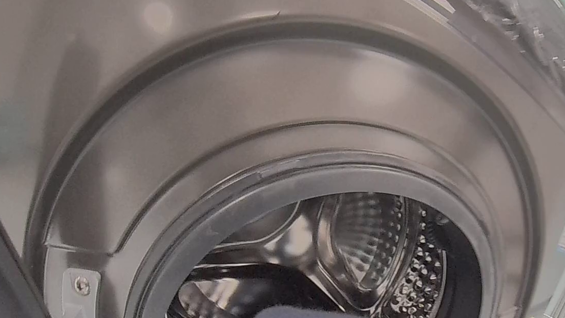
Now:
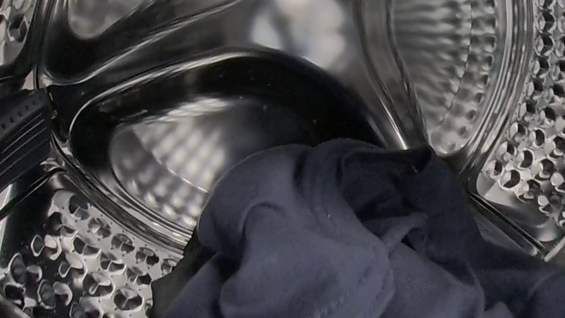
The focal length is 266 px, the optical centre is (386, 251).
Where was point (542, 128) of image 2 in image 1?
[417, 279]
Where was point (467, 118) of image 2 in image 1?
[377, 274]
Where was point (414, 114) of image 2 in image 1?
[346, 271]
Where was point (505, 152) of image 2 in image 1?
[398, 293]
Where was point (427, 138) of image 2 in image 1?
[354, 286]
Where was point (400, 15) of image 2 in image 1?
[335, 234]
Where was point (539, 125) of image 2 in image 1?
[415, 277]
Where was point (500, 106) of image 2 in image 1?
[396, 264]
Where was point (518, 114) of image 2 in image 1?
[406, 269]
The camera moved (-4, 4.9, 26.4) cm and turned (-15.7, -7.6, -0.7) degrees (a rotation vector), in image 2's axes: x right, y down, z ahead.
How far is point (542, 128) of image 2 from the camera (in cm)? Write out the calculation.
Match in image 1: (417, 279)
Lens distortion: too large to triangulate
Estimated depth ≈ 25.1 cm
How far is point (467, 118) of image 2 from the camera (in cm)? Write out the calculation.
Match in image 1: (377, 274)
Lens distortion: too large to triangulate
Estimated depth ≈ 29.2 cm
